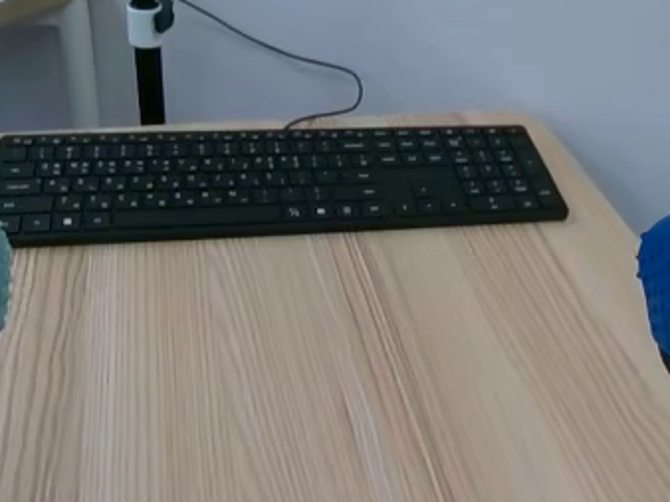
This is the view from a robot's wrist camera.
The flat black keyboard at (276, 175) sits 57.6 cm from the camera.
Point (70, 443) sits 41.0 cm from the camera.
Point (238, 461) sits 40.5 cm from the camera.
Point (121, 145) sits 58.6 cm from the camera.
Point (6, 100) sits 94.4 cm from the camera.
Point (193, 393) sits 43.8 cm from the camera.
